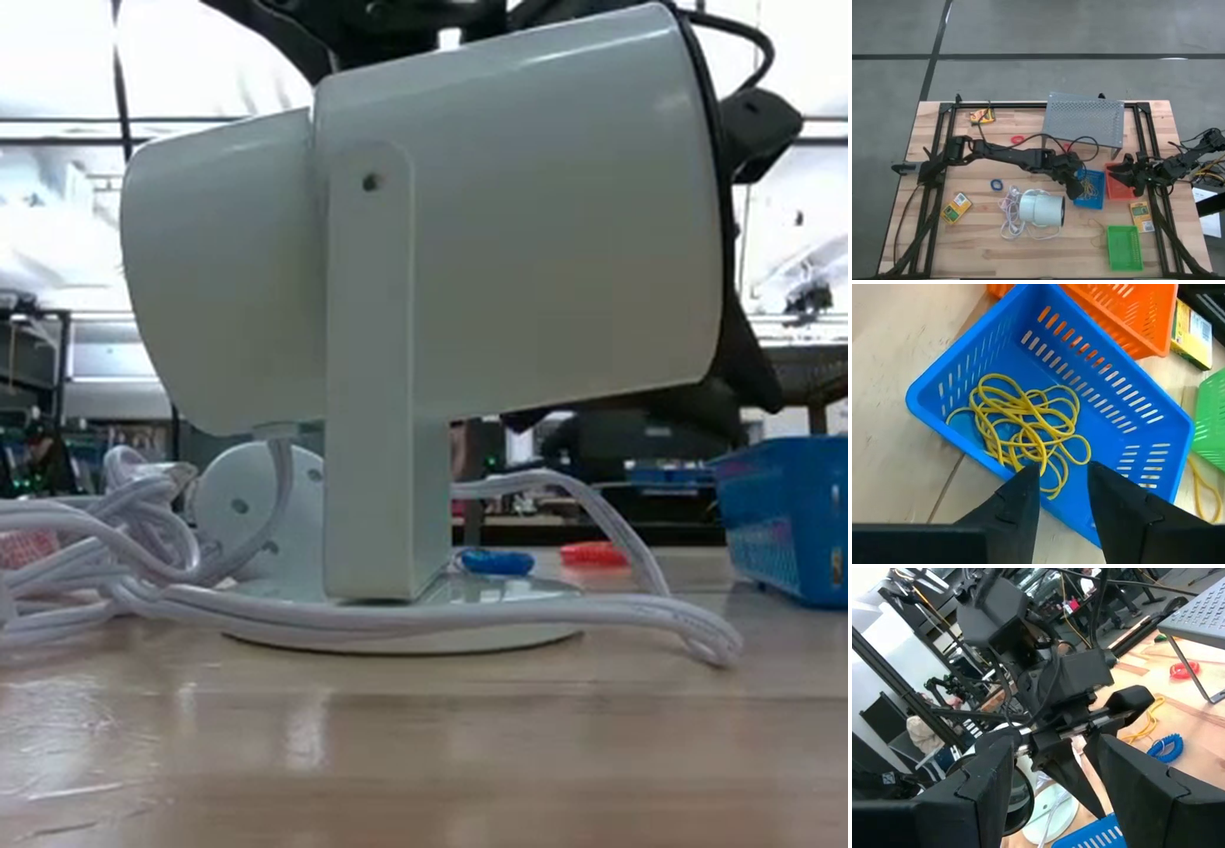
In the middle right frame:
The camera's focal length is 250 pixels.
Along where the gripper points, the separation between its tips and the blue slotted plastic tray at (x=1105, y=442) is 9.6 cm.
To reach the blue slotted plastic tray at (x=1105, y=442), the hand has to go right.
